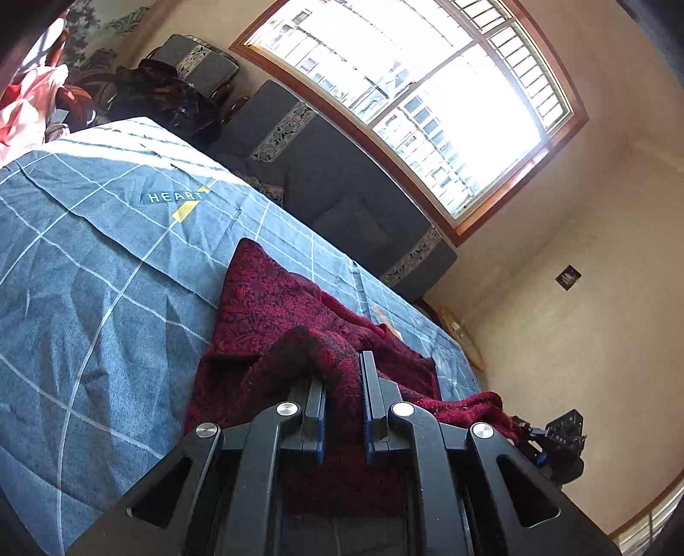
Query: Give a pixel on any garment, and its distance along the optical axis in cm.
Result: (274, 308), 28.7 cm
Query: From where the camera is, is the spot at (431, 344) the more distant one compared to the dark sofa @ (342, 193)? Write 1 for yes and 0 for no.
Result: 0
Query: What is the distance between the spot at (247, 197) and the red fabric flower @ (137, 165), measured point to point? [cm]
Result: I don't see the red fabric flower anywhere in the frame.
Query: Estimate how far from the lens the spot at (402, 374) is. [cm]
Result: Approx. 43.7 cm.
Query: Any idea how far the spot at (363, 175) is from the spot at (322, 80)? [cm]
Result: Approx. 74.0 cm.
